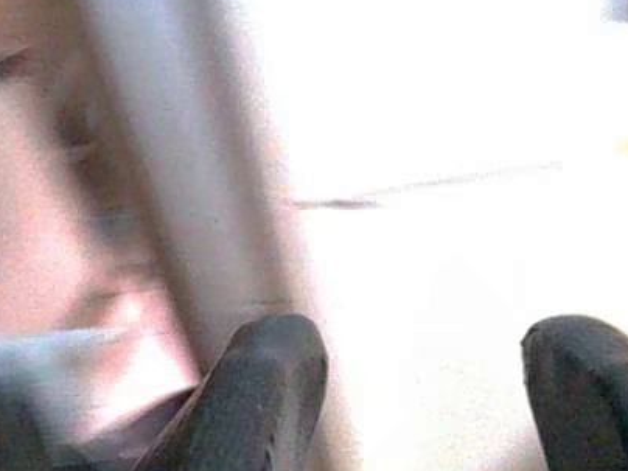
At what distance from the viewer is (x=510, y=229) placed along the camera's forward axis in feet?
0.869

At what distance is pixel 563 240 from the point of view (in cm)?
27.1

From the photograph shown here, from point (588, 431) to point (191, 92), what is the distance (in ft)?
0.604

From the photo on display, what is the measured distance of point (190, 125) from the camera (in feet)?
0.755

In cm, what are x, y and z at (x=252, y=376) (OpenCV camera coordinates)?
(-0.7, 1.7, 7.4)

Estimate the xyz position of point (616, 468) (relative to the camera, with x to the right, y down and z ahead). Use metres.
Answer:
(0.033, 0.025, 0.064)

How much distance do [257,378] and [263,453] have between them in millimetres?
11

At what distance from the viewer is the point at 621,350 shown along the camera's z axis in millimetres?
75

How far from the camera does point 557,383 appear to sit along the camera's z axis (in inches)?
3.33

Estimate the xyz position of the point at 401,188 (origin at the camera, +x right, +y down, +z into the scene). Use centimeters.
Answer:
(3.5, -1.8, 25.0)

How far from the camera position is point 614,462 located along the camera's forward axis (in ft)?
0.213

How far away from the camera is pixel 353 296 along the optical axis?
26.9 centimetres

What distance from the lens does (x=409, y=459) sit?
12.76 inches

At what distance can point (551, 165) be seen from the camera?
0.253 meters
